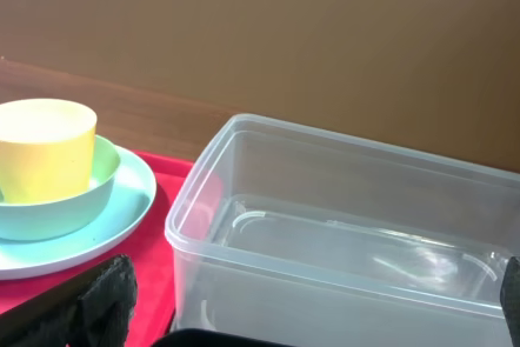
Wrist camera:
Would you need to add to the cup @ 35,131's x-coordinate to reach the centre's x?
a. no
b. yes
b
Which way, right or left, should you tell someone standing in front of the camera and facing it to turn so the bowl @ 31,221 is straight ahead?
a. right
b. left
a
